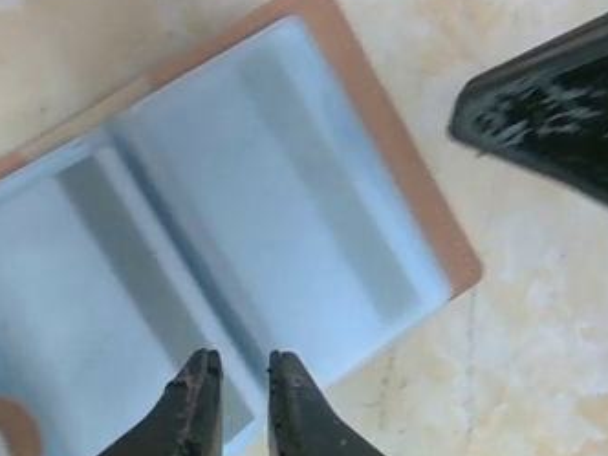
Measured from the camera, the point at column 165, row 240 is 0.21 m away.
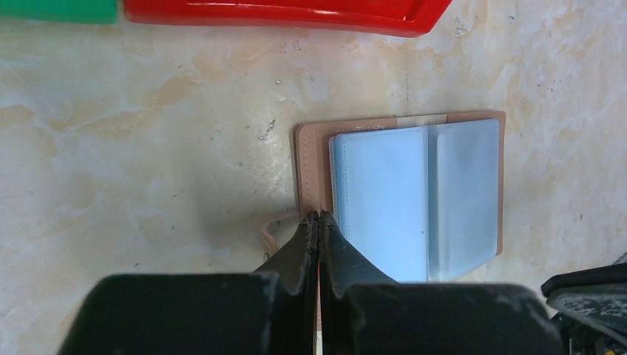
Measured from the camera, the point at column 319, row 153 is 0.15 m away.
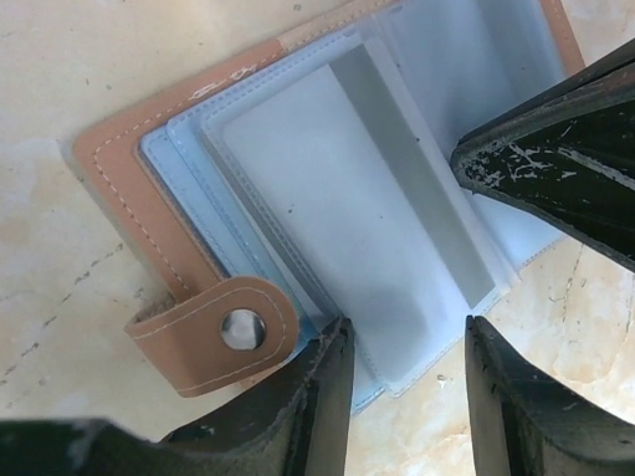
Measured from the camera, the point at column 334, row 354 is 0.11 m away.
